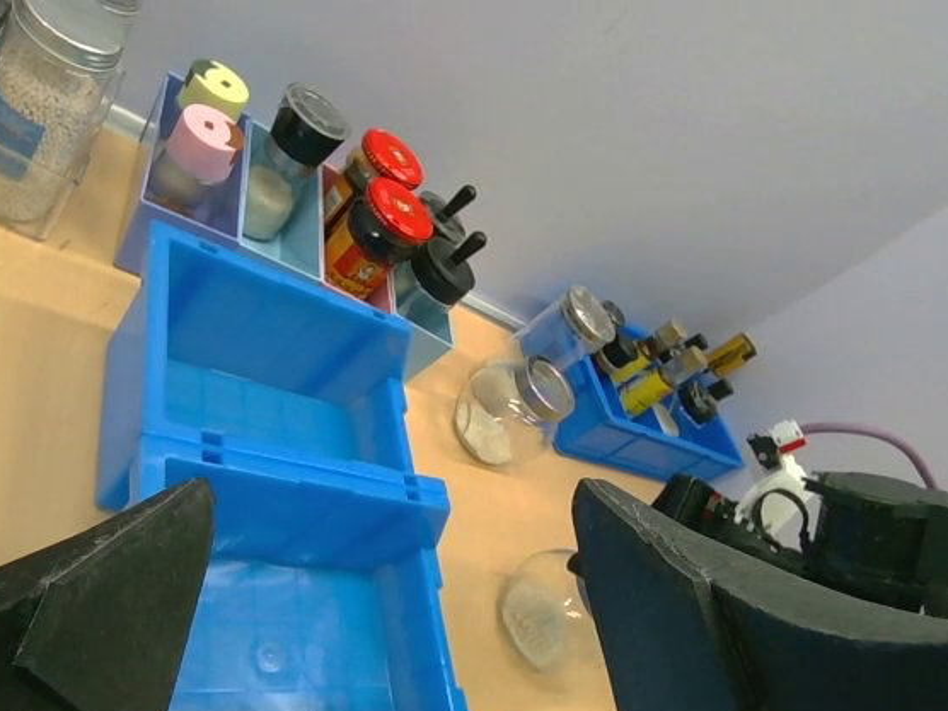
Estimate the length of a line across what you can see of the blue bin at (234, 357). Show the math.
Actual span ≈ 22.0 cm
Opposite edges: (106, 367), (405, 359)
Apparent span = √((405 − 106)² + (367 − 359)²) = 299 px
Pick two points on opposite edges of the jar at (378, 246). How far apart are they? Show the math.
Actual span ≈ 5.7 cm
Opposite edges: (346, 214), (396, 264)
Apparent span = √((396 − 346)² + (264 − 214)²) = 71 px
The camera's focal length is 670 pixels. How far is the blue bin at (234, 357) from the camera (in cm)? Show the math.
Distance from the camera = focal length × actual span / apparent span = 670 × 22.0 / 299 = 49.3 cm
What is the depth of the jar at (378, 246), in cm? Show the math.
Distance from the camera = focal length × actual span / apparent span = 670 × 5.7 / 71 = 53.8 cm
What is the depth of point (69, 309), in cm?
45.7
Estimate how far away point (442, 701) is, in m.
0.431
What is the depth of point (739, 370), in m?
0.989
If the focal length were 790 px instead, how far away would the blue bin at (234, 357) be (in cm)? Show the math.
Distance from the camera = focal length × actual span / apparent span = 790 × 22.0 / 299 = 58.1 cm
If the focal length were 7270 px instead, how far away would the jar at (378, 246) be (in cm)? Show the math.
Distance from the camera = focal length × actual span / apparent span = 7270 × 5.7 / 71 = 583.6 cm
